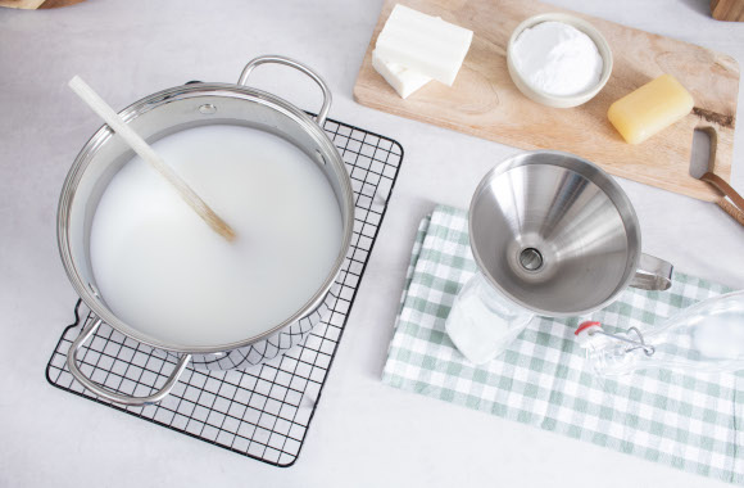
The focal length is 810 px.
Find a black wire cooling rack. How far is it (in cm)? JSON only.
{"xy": [264, 387], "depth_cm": 77.5}
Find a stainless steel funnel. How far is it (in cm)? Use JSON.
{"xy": [558, 235], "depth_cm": 69.3}
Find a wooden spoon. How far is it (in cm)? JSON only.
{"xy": [150, 157], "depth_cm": 65.8}
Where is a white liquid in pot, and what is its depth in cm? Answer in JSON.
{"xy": [200, 260], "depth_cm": 71.0}
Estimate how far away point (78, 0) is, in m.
0.893
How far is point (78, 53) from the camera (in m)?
0.883
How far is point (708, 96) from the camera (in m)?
0.884
